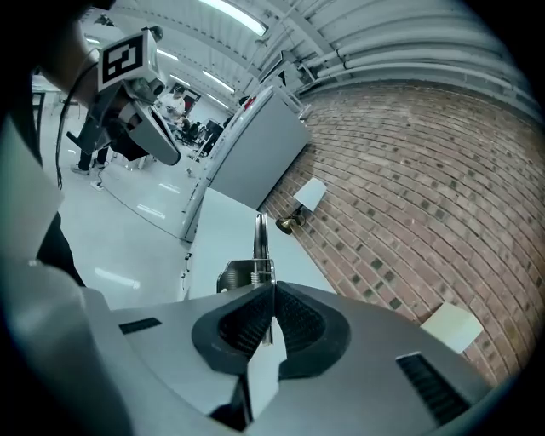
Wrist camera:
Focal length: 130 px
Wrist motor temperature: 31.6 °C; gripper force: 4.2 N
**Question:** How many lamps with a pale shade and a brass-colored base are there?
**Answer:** One

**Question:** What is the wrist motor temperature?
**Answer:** 31.6 °C

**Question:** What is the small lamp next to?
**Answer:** The small lamp is next to the brick wall.

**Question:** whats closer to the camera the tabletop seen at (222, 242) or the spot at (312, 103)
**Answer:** tabletop seen at (222, 242)

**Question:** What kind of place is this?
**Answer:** An indoor workspace or lab

